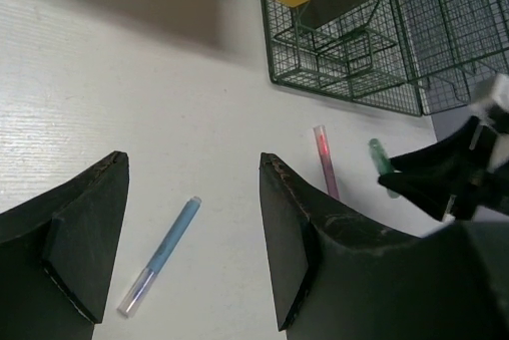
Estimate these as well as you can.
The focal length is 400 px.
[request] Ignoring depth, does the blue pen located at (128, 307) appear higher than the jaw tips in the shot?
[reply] Nope.
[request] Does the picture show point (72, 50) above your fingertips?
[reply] Yep.
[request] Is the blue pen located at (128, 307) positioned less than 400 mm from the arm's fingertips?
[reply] Yep.
